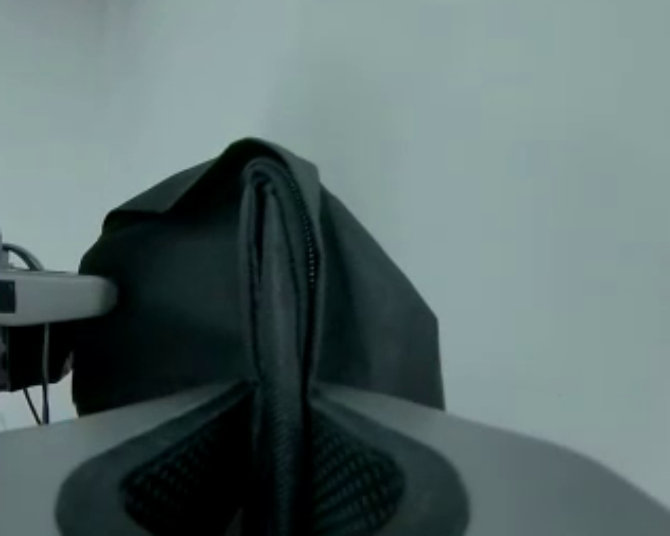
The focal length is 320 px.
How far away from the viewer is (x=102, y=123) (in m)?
0.910

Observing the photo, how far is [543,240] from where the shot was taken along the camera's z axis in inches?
11.22

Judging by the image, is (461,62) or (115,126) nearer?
(461,62)

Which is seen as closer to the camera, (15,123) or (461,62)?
(461,62)

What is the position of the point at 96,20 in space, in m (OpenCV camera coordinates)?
(-0.926, -0.962, 0.805)

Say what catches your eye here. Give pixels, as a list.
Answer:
- backpack (236,280)
- black padded strap (272,365)

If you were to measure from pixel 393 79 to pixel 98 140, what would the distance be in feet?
3.676

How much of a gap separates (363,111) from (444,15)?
147mm

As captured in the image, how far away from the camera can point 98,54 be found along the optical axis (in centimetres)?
84.3

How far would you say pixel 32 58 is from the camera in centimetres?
66.7

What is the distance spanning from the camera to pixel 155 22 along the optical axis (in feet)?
2.170

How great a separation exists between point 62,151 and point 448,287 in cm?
123.2

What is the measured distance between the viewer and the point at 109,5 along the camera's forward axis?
2.636ft

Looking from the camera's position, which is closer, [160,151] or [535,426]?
[535,426]

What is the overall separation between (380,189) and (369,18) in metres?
0.222

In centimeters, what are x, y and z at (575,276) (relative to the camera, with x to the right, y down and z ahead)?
(22.3, 1.5, 27.3)

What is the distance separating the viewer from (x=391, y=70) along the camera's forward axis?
33.5cm

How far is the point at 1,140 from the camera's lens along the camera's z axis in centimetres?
65.3
